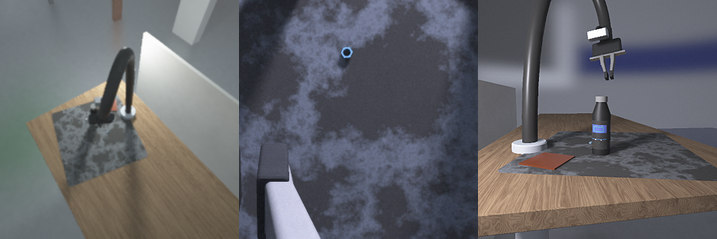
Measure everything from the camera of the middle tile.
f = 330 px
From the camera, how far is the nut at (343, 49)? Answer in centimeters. 30.4 cm.
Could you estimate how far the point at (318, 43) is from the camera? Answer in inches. About 12.1 in from the camera.
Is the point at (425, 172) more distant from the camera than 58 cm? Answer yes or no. no
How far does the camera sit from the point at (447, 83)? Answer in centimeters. Maybe 31.9 cm.
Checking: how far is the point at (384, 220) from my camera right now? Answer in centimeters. It's about 32.6 cm away.
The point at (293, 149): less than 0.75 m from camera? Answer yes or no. yes
